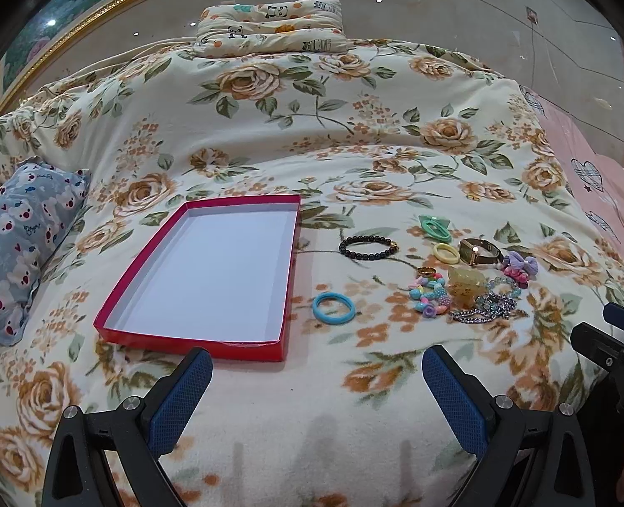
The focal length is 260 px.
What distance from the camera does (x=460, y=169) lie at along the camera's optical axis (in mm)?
572

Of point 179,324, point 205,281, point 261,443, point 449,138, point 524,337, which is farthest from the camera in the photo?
point 449,138

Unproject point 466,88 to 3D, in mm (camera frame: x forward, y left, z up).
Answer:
(607, -499, 559)

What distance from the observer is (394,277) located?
271mm

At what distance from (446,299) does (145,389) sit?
0.293 meters

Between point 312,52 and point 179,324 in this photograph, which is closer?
point 179,324

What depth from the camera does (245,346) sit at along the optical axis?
18.5 cm

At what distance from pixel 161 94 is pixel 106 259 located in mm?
445

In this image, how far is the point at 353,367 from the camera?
0.180 m

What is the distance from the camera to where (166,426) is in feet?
0.199

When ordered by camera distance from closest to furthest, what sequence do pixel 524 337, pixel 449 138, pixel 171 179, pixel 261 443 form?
pixel 261 443, pixel 524 337, pixel 171 179, pixel 449 138

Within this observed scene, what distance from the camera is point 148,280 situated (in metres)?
0.291

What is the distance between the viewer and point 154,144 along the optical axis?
0.534 m

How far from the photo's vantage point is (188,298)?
26.7 cm

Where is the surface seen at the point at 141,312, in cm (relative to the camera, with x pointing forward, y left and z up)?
(24.7, 20.0, -6.4)

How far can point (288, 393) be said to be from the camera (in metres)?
0.167

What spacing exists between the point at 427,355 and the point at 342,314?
13.7cm

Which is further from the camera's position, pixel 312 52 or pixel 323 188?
pixel 312 52

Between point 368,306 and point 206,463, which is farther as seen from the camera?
point 368,306

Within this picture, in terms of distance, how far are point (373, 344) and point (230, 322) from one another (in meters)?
0.137

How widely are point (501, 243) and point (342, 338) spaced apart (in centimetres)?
29.5

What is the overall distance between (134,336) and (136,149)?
1.870ft

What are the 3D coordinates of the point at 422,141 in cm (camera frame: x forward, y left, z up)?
(63.9, -31.1, 32.6)
